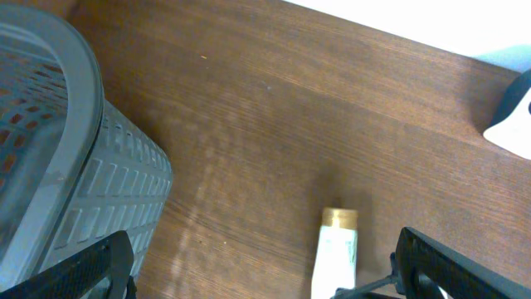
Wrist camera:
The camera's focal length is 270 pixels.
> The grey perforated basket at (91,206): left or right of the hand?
To grasp the grey perforated basket at (91,206), the jaws have to slide left.
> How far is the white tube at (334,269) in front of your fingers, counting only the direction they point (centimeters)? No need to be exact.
The axial distance from the jaws to the white tube at (334,269) is 18 cm.
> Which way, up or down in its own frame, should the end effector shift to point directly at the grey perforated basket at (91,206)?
For pointing at the grey perforated basket at (91,206), the required vertical shift in the end effector's frame is down.
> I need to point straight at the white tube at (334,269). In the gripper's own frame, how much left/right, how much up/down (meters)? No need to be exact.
The alignment correction needed for the white tube at (334,269) in the tool frame is 0.09 m to the right and 0.23 m down.
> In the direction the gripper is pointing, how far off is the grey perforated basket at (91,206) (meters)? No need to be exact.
In the gripper's forward direction, the gap from the tips to the grey perforated basket at (91,206) measures 0.09 m.
